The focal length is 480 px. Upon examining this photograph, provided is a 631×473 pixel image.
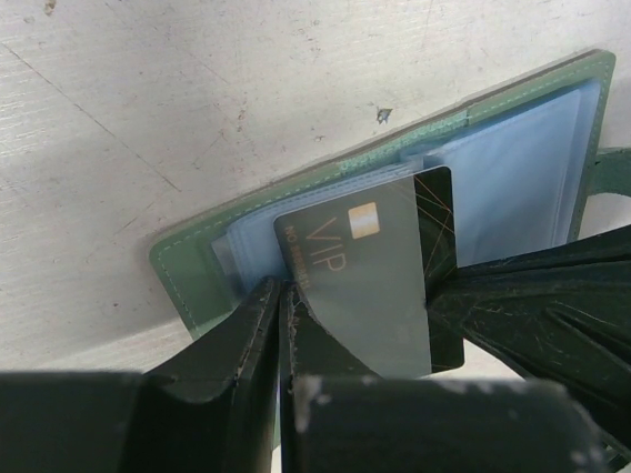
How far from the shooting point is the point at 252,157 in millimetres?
127

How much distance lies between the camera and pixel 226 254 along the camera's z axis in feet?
0.450

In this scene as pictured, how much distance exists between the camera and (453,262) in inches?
6.49

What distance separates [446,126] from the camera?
0.479 feet

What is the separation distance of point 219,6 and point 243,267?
7.0 cm

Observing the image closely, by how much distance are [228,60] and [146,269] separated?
0.061 metres

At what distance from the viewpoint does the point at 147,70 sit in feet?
0.342

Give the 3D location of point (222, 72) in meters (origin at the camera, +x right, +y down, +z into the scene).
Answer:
(-0.022, -0.038, 0.112)

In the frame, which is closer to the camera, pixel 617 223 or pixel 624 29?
pixel 624 29

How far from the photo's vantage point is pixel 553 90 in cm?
15.7

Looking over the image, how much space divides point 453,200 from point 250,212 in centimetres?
6.9

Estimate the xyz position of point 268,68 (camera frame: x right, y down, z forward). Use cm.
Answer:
(-1.2, -4.1, 11.6)

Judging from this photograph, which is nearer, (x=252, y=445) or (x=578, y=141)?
(x=252, y=445)

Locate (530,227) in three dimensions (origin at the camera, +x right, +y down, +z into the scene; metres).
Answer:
(0.081, -0.004, 0.185)

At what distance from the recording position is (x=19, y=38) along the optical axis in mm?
91

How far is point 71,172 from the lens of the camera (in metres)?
0.109

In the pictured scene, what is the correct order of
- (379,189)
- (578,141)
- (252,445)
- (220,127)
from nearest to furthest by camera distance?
(252,445)
(220,127)
(379,189)
(578,141)

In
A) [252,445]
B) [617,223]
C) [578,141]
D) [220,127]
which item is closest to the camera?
[252,445]

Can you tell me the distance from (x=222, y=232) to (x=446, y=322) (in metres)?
0.084

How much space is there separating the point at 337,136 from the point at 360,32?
0.090 ft

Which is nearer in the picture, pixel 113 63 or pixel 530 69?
pixel 113 63

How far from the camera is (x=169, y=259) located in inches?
5.14

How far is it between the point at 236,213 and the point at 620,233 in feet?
0.387
